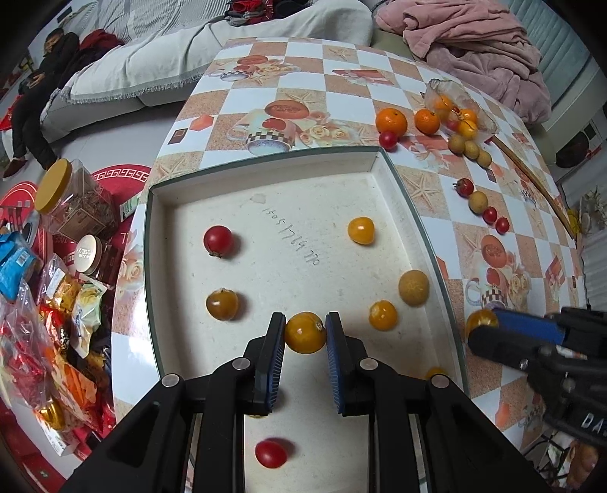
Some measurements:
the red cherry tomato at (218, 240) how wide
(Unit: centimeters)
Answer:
about 2 centimetres
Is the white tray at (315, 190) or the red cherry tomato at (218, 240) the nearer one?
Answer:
the red cherry tomato
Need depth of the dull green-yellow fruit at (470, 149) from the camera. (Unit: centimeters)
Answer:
about 24 centimetres
